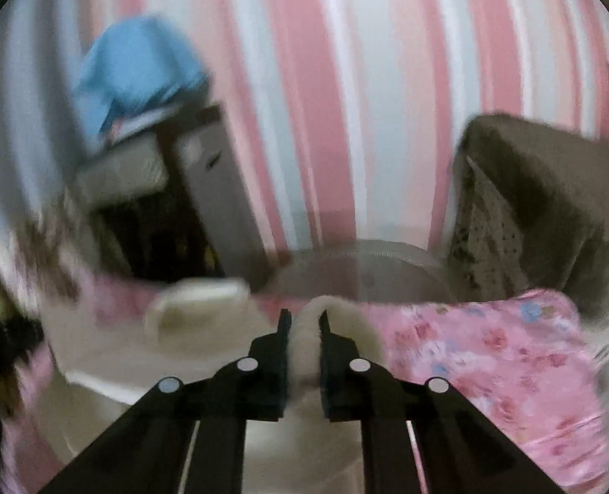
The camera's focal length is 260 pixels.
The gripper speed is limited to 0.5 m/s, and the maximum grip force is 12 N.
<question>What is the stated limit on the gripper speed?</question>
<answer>0.5 m/s</answer>
<question>Find the depth of the cream sweater at x=305, y=350. No need to be exact.</question>
<answer>around 0.09 m</answer>
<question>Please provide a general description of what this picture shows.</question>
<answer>A black gripper is positioned over a cream garment on a pink floral cloth, with a striped backdrop and several household items behind it.</answer>
<question>Give me the range from the camera to the point at x=201, y=191. No need to be exact.</question>
<answer>around 0.54 m</answer>
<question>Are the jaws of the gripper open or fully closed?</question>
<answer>The jaws of the gripper are open, with a gap between their tips.</answer>
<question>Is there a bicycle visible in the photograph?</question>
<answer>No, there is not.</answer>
